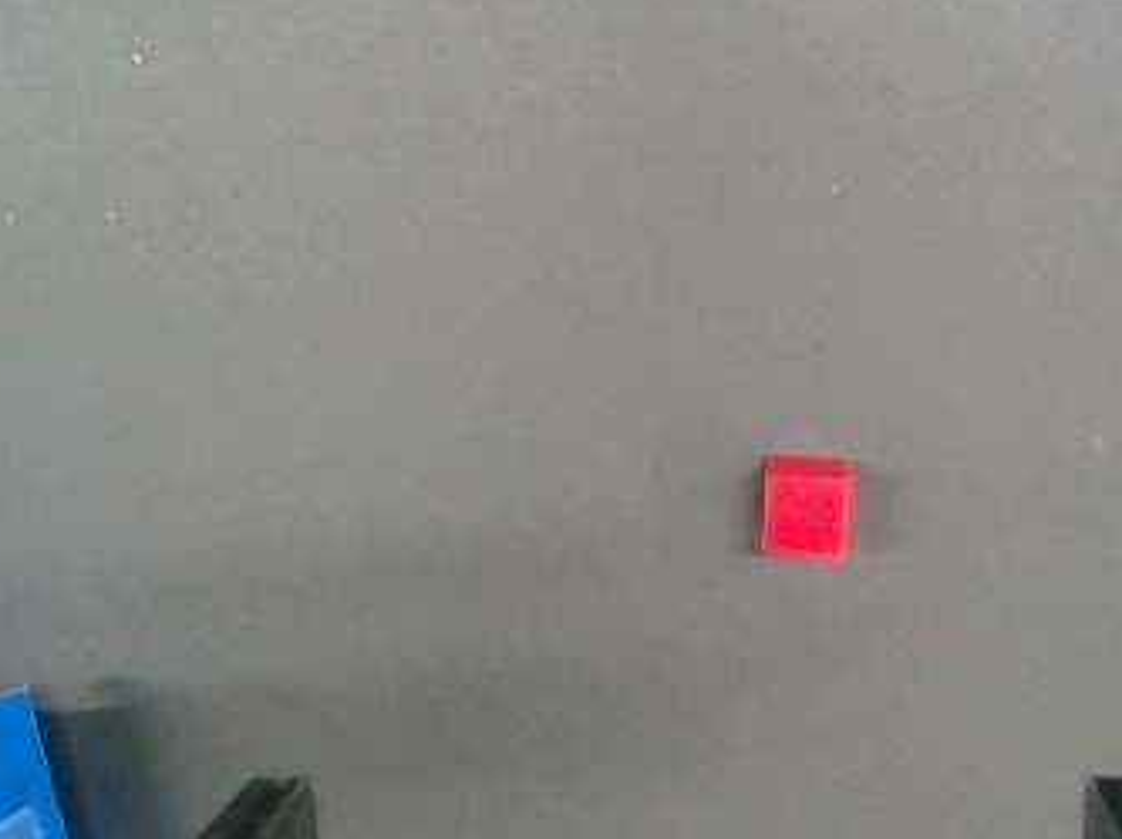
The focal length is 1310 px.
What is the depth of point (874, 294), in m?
0.58
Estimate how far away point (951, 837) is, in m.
0.62
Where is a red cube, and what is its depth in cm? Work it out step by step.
Location: (810, 503)
Endpoints: (806, 456), (806, 557)
Apparent size = 557 - 456 = 101 px
True size ≈ 4.6 cm
Distance from the camera = focal length × true size / apparent size = 1310 × 4.6 / 101 = 59.7 cm
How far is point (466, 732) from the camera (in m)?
0.61
